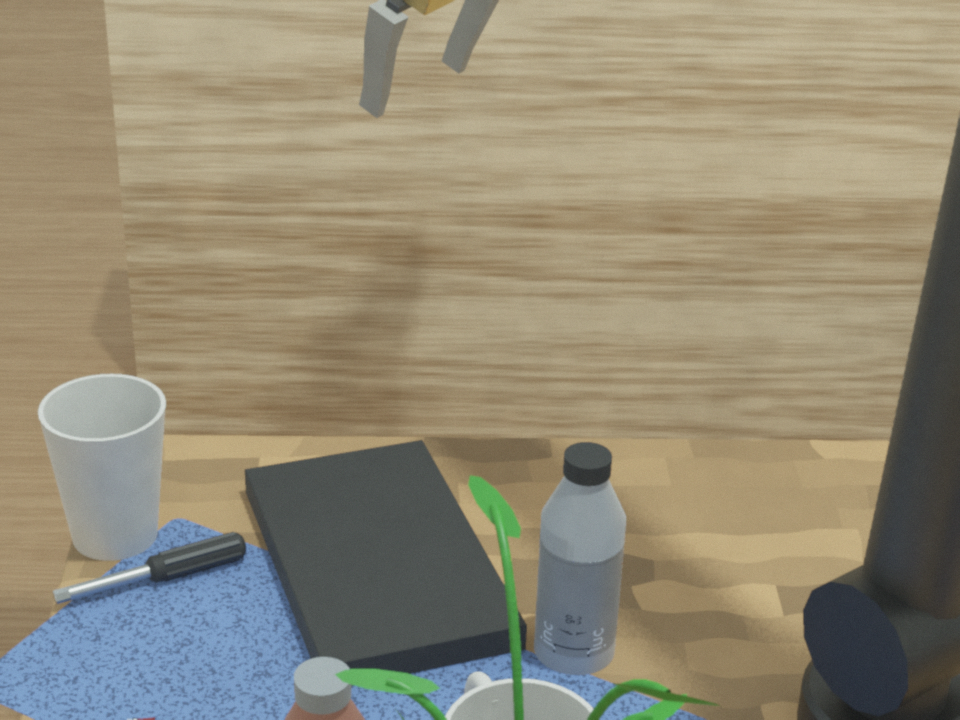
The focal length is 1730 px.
Q: Which is further into the scene, the spot at 19,490 or the spot at 147,423?
A: The spot at 19,490 is the more distant one.
Q: How far is it from the spot at 837,182 over to the bottle at 580,565? No need to be exact.
A: Somewhere around 0.6 m.
Q: When you look at this photo, can you tell me which of the two, the spot at 586,330 or the bottle at 580,565, is positioned farther away from the camera that took it?
A: I think the spot at 586,330.
Q: What distance separates the spot at 837,182 from the camera? No need to be exact.
A: About 1.5 m.
Q: From the camera's viewpoint, is the screwdriver at 165,566 closer in than the spot at 45,328? Answer yes or no.
A: Yes
Q: I want to know how far the spot at 32,518 is from the camera. No need to be exact.
A: Somewhere near 2.4 m.
Q: what is distance of the cup at 110,468 to the camera
No need to be exact.
A: Looks like 1.2 m.
Q: Is the spot at 64,79 or the box at 380,560 the nearer one?
A: Should be the box at 380,560.
